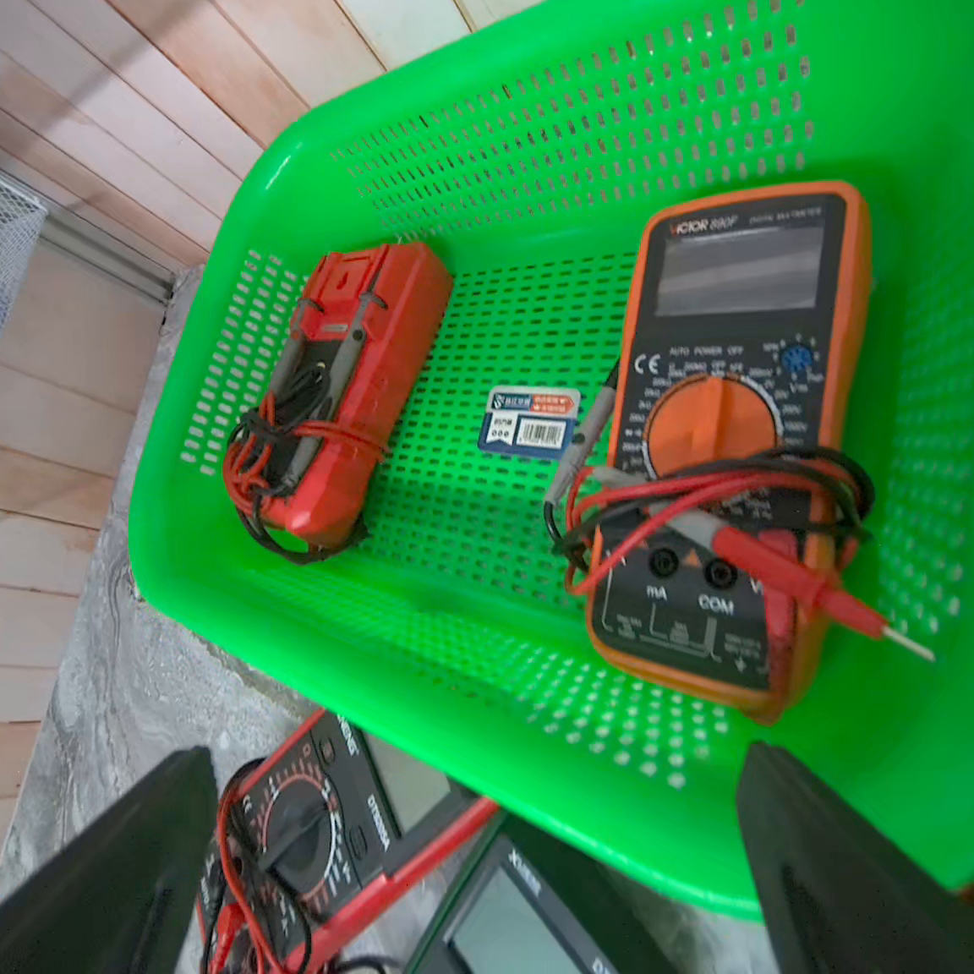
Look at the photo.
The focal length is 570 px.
If the image is rotated 180 degrees, which side of the red-framed multimeter near (341, 820) does the dark green multimeter near (533, 908) end up on: left or right?

left

Which way should the wrist camera pan, left or right, to push the basket near (922, 80) out of the image soonest?

left

A crop window is centered on the dark green multimeter near (533, 908). To re-center it on the red-framed multimeter near (341, 820), which way should it slide, right or left?

left

